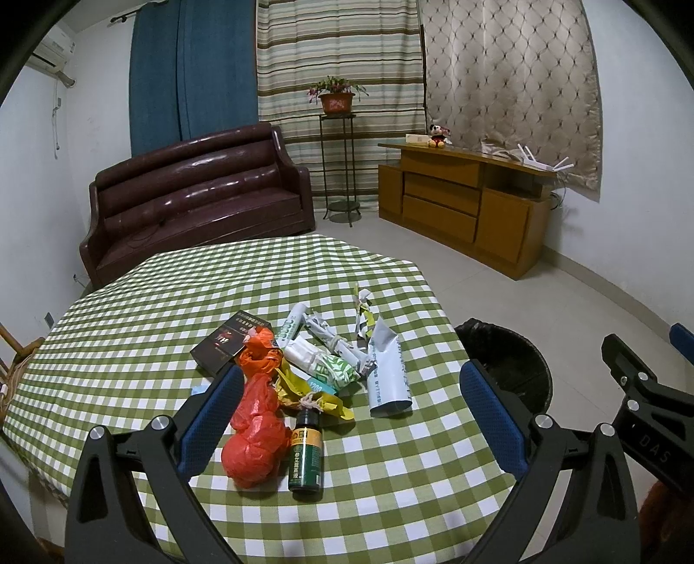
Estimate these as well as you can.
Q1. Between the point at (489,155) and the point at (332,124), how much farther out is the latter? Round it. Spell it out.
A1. Fifty centimetres.

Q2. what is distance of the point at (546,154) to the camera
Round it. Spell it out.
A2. One hundred thirteen centimetres.

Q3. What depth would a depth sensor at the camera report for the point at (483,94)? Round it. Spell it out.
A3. One hundred thirty centimetres.

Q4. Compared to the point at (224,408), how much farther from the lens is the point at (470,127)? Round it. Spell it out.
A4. One hundred forty-five centimetres.

